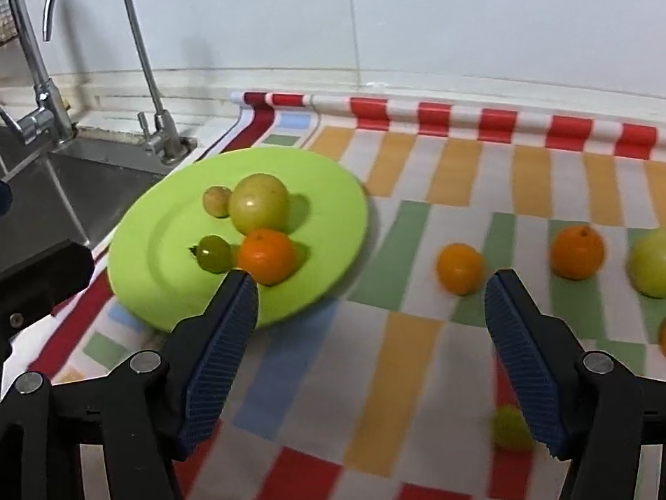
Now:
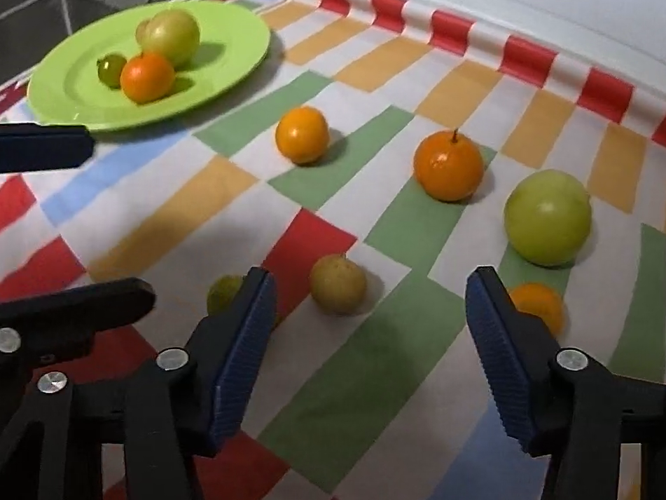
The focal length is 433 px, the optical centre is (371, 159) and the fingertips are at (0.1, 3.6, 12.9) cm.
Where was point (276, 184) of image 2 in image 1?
[459, 319]
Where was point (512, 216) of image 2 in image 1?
[643, 273]
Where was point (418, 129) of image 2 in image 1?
[527, 227]
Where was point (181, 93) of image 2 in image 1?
[307, 264]
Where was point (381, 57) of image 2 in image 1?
[451, 167]
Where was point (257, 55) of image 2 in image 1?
[357, 201]
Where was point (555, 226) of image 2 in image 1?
out of view
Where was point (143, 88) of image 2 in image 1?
[273, 270]
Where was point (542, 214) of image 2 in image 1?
out of view
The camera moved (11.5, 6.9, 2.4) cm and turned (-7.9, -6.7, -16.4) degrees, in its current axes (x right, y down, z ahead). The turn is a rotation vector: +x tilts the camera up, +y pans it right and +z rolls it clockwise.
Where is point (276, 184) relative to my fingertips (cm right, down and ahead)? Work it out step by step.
Match in image 1: (459, 319)
Lens distortion: small
With the camera's turn undone = (459, 319) rotated by (7.9, 6.7, 16.4) degrees = (467, 282)
Parallax in x = 467 - 276 = 191 px
Pixels from centre = 467 - 371 = 96 px
Depth = (focal length * move right - pixels from centre * move ahead) / parallax = (433 * 11.5 - 96 * 2.4) / 191 = (4979.5 - 230.4) / 191 = 4749.1 / 191 = 24.9 cm
Right of the camera = (x - centre x) * depth / focal length = (276 - 371) * 24.9 / 433 = -5.5 cm
Down from the camera = (y - centre y) * depth / focal length = (184 - 159) * 24.9 / 433 = 1.4 cm
From the fingertips = (right, down, depth) - fingertips = (-5.5, 1.4, 24.9) - (0.1, 3.6, 12.9) = (-5.6, -2.2, 12.0) cm
Would the fingertips close on that exact spot? no
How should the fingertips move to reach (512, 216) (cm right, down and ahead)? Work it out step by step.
Match in image 1: (643, 273)
Lens distortion: too large to triangulate
Depth by eye: about 21.3 cm
Right of the camera: about 7.3 cm
Down from the camera: about 2.9 cm
From the fingertips = (right, down, depth) - fingertips = (7.3, 2.9, 21.3) - (0.1, 3.6, 12.9) = (7.2, -0.7, 8.4) cm
Would the fingertips close on that exact spot? no
